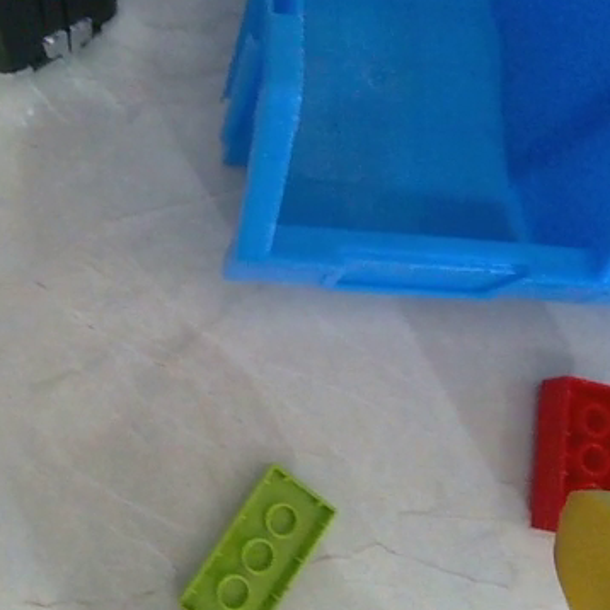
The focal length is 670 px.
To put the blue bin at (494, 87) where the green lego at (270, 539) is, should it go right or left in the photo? left
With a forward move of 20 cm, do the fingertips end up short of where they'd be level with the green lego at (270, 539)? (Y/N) N
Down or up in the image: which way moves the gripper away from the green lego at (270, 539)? up
